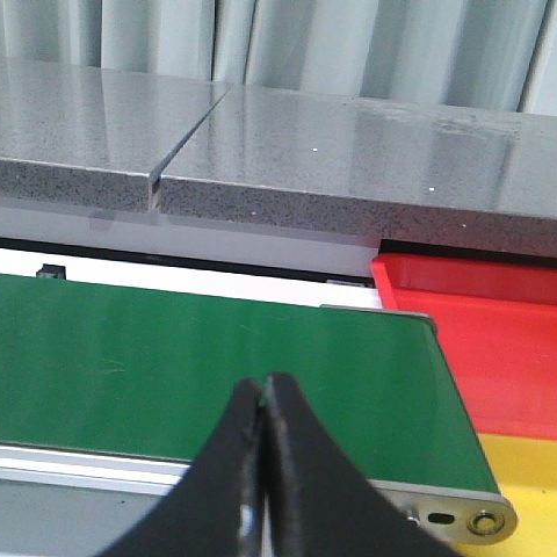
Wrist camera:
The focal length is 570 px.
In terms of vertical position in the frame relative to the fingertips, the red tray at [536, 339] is further up.
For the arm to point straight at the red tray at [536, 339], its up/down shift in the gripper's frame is 6.5 in down.
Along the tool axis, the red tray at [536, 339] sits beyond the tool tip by 13.5 in.
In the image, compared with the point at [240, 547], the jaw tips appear higher.
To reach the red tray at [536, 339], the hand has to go right.
